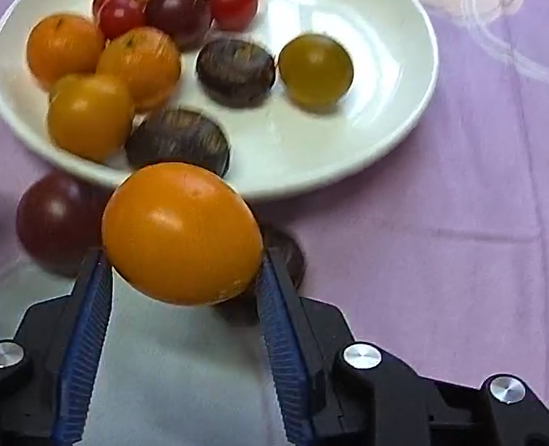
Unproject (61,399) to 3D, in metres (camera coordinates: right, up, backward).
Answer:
(-0.033, -0.030, -0.073)

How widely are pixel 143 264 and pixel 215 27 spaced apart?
0.730 ft

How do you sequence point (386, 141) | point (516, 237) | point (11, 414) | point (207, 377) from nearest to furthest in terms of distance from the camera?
point (11, 414) → point (207, 377) → point (386, 141) → point (516, 237)

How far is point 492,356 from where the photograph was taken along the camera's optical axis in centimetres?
19.4

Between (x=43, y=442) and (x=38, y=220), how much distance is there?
13.0 centimetres

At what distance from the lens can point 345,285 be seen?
0.691ft

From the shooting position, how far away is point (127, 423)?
0.558 ft

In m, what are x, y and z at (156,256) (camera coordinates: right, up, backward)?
(-0.026, -0.008, -0.108)

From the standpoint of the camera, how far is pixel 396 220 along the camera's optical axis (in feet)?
0.75

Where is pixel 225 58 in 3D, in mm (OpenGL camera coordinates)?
(-24, 83, -241)

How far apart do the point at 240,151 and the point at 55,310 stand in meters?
0.16

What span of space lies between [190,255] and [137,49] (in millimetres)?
155

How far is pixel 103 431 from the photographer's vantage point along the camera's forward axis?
0.17m

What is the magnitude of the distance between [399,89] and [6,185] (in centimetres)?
20.9

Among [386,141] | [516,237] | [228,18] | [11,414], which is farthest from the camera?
[228,18]

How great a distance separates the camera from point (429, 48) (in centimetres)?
25.3

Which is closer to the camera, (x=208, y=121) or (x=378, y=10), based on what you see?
(x=208, y=121)

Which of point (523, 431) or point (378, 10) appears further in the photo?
point (378, 10)

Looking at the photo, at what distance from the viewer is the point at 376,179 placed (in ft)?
0.79

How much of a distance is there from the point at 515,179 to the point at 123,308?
0.674 feet

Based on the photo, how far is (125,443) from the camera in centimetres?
16.6

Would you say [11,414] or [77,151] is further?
[77,151]

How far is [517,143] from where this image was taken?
26.0 cm
